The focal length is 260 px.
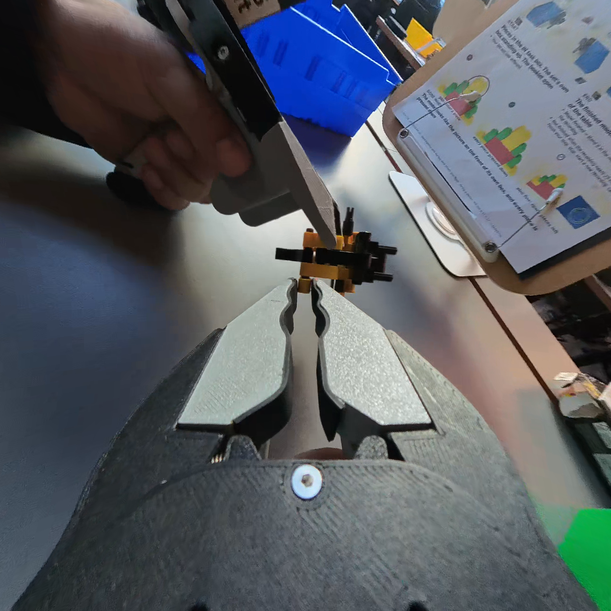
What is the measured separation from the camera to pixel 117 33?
0.120m

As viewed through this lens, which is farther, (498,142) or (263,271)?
(498,142)

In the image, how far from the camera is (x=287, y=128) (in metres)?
0.123

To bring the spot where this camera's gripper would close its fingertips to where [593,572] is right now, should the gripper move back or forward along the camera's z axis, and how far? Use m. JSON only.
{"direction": "forward", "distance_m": 0.040}

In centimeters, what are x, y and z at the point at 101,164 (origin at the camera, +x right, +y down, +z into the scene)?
(-15.5, -10.7, 19.4)

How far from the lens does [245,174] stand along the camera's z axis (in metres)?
0.140

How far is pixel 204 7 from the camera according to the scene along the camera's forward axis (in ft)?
0.363

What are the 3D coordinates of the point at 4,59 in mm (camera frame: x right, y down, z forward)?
(-147, -120, 125)

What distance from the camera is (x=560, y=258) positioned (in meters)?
0.289

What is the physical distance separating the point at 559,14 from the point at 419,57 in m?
2.016

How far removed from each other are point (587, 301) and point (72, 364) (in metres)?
1.934

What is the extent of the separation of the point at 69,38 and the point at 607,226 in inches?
18.21

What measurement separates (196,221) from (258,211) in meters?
0.069

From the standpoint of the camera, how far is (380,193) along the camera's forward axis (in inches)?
15.98

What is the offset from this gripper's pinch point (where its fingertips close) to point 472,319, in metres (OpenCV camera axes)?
(0.233, 0.034, 0.204)

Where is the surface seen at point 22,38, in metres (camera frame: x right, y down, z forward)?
(-0.135, -0.127, 0.122)

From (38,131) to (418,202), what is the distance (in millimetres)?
476

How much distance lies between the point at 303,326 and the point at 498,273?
0.264 meters

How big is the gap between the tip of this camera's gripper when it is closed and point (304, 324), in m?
0.070

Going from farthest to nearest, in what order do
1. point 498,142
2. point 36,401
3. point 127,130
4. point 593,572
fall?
point 498,142
point 593,572
point 127,130
point 36,401

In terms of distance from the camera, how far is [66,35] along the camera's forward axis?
0.121 meters

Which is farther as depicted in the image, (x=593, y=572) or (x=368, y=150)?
(x=368, y=150)

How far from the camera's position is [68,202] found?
170 millimetres

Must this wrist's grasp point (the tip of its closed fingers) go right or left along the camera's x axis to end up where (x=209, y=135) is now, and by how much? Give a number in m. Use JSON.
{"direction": "left", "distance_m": 0.049}

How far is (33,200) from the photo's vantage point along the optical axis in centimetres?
16.0

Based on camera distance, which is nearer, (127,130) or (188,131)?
(188,131)

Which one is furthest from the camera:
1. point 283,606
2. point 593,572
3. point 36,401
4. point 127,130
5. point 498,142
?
point 498,142
